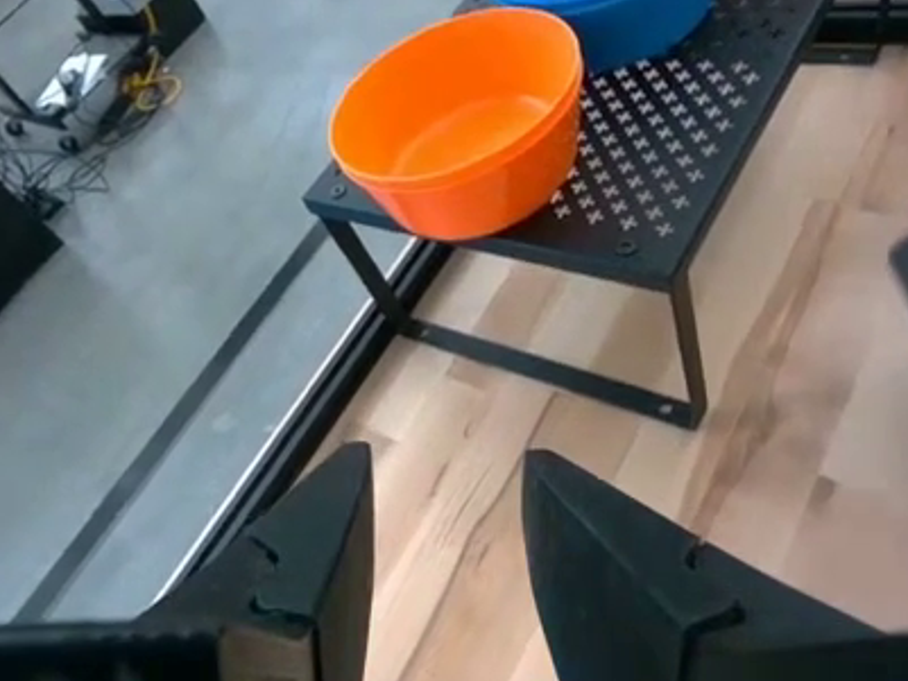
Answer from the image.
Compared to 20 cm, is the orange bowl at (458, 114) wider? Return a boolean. false
